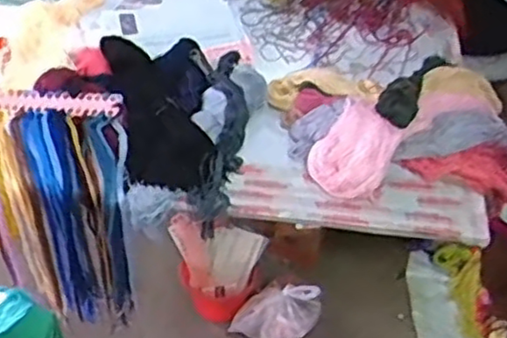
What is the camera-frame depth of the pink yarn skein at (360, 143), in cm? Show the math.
Opposite edges: (382, 117), (325, 192)
Actual size across the line of sight ~ 17.0 cm
Size in the image = sqrt((382 - 325)**2 + (192 - 117)**2) = 94 px
Focal length ~ 670 px
Distance = focal length * actual size / size in the image = 670 * 17.0 / 94 = 121.2 cm
